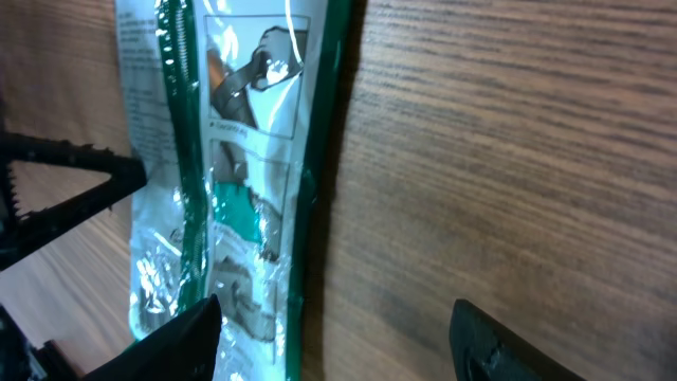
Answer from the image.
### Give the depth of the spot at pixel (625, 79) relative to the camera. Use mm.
About 78 mm

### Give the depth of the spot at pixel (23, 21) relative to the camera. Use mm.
About 256 mm

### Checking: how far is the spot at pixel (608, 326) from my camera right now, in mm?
About 89 mm

